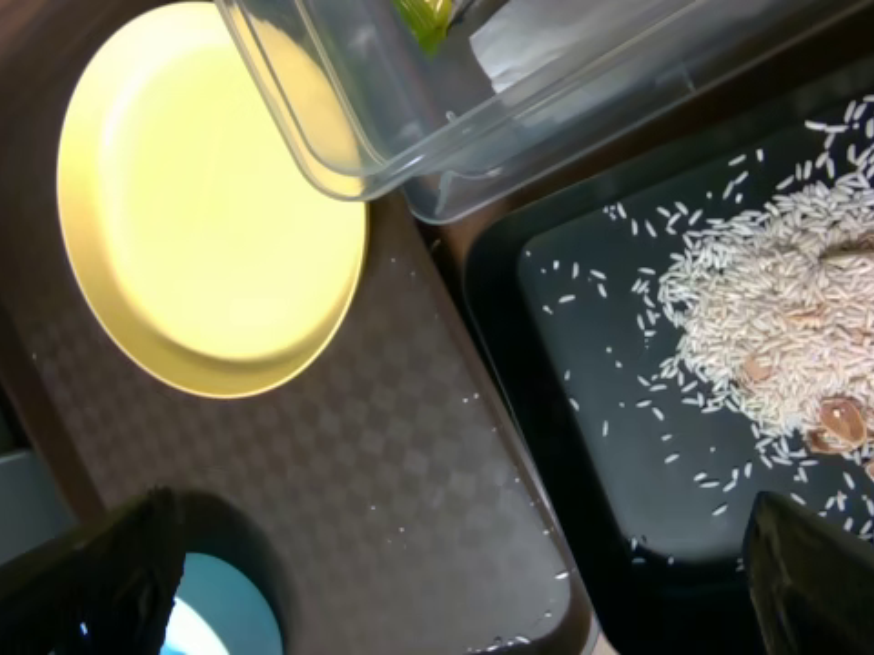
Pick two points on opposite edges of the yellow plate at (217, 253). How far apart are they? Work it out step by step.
True span ≈ 18.7 cm
Opposite edges: (87, 70), (307, 364)
Apparent span = √((307 - 87)² + (364 - 70)²) = 367 px
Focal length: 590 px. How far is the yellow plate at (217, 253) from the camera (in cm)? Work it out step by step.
Distance = focal length × true span / apparent span = 590 × 18.7 / 367 = 30.1 cm
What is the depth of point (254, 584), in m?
0.341
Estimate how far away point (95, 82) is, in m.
0.297
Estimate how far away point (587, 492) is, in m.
0.258
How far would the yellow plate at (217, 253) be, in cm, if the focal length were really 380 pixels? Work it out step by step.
Distance = focal length × true span / apparent span = 380 × 18.7 / 367 = 19.4 cm
